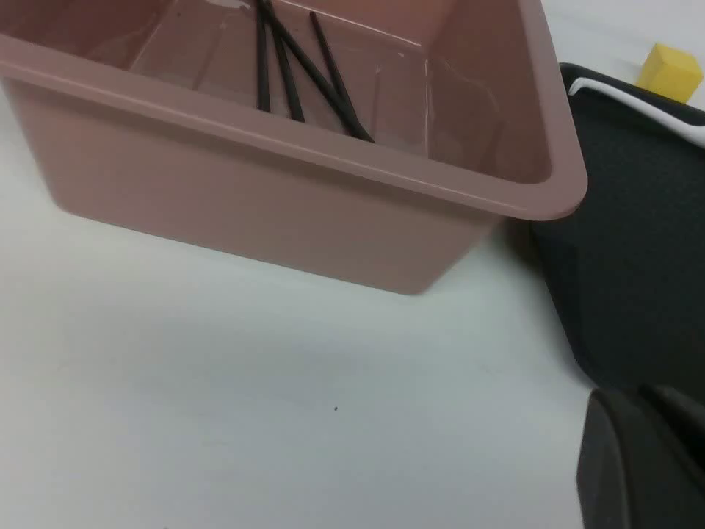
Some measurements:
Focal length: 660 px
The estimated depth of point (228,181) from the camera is 9.5 inches.
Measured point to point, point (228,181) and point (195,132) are 1.0 inches apart.
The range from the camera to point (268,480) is 8.9 inches.
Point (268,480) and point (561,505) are 4.5 inches apart.
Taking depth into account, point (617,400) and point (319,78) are 13.0 inches apart.
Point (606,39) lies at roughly 23.5 inches from the camera.
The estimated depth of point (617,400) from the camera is 4.2 inches.
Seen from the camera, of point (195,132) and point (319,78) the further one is point (319,78).
